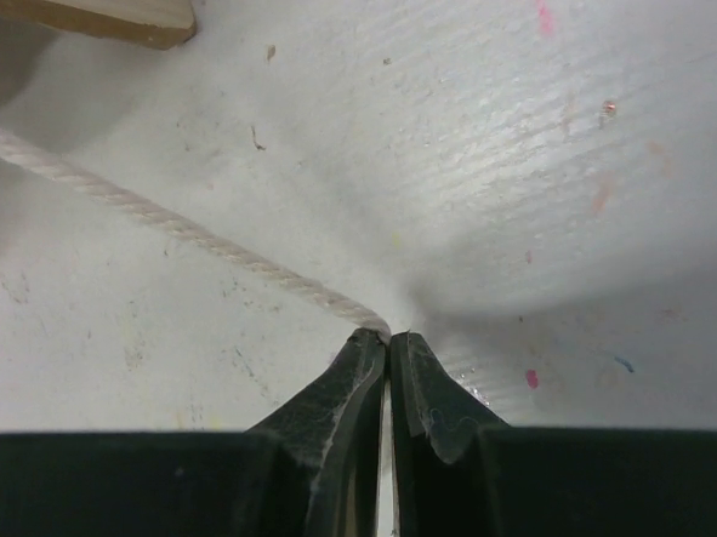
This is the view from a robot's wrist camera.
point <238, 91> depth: 18.4 centimetres
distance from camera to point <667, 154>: 12.1 centimetres
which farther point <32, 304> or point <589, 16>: point <32, 304>
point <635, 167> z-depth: 12.5 centimetres
